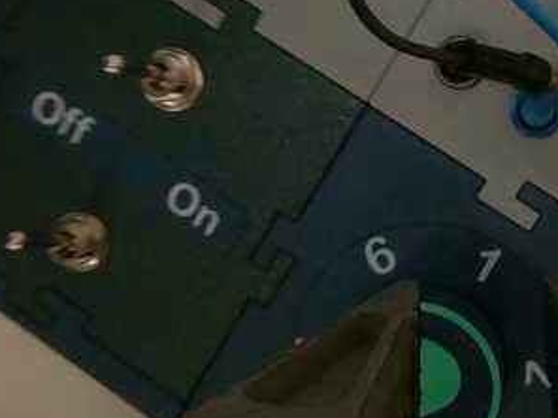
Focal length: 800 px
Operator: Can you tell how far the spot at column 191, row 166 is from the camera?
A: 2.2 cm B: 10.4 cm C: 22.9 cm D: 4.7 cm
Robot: C
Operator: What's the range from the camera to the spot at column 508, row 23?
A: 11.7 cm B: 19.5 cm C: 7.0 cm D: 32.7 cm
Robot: B
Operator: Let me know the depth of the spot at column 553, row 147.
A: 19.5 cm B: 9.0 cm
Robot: A
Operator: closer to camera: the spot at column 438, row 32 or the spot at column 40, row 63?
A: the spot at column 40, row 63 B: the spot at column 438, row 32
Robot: B
